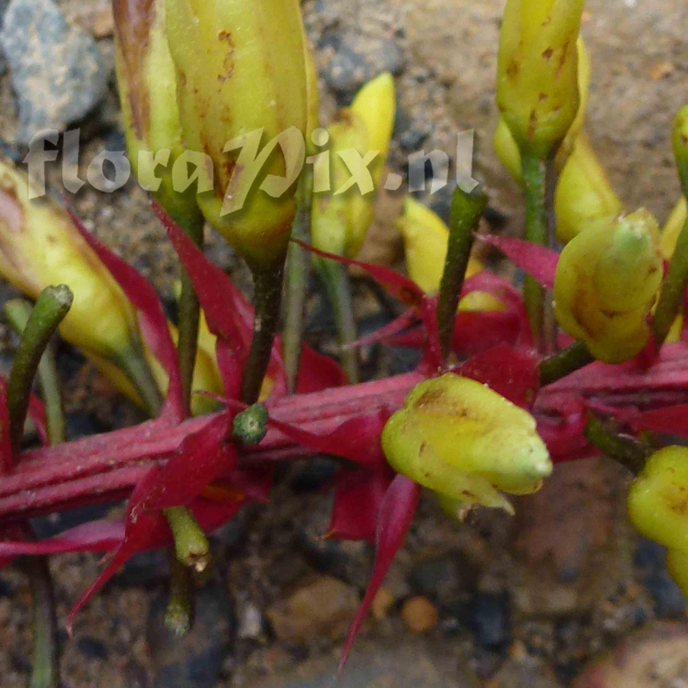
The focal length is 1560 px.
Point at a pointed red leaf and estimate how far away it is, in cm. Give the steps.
Pixel: (148, 316)
Edge pixels: (71, 212), (184, 416)
Span in pixels = √((184 - 71)² + (416 - 212)²) = 233 px
Real span ≈ 1.9 cm
Depth = focal length · real span / span in pixels = 1560 · 1.9 / 233 = 12.7 cm
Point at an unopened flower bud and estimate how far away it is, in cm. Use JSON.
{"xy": [545, 29], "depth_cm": 11.7}
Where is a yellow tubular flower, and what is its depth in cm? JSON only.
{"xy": [228, 7], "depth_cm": 10.1}
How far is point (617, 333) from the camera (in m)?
0.11
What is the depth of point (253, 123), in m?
0.10
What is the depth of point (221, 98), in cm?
10.2
